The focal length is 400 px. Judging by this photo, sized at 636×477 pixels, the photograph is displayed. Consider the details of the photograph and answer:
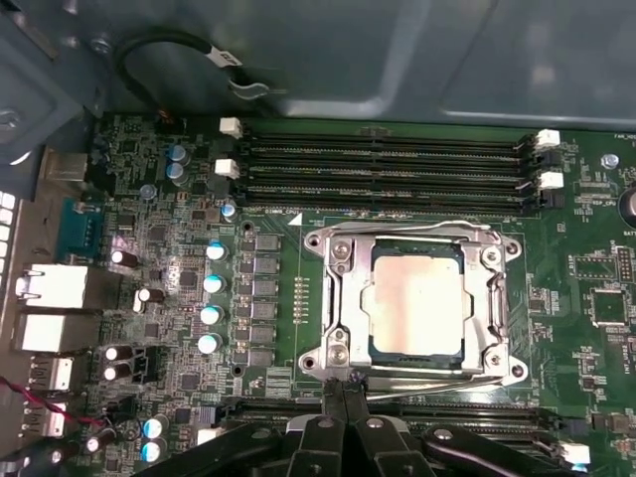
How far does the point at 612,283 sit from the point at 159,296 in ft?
0.703

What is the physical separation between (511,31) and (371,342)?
0.132 metres

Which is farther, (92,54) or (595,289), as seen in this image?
(595,289)

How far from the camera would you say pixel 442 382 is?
17.6 cm

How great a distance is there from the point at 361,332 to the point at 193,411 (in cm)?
8.3

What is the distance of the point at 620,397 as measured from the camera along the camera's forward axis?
0.581 ft

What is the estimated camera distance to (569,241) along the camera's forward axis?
0.190m

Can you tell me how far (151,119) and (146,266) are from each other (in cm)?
7.6

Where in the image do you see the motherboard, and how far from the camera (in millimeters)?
(586, 249), 189 millimeters

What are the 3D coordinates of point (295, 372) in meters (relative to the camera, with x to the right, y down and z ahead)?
(-0.010, 0.058, 0.179)

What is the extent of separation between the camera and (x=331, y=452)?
90 mm

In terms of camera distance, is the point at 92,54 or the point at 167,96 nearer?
the point at 92,54

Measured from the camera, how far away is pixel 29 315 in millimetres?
154

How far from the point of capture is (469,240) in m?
0.184

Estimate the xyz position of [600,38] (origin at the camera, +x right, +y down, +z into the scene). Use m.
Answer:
(0.102, -0.074, 0.140)

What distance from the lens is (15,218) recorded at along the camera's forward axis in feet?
0.502

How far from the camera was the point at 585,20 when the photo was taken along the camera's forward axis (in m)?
0.132

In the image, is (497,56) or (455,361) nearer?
(497,56)

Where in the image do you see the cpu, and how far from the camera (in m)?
[416, 306], 0.176 m
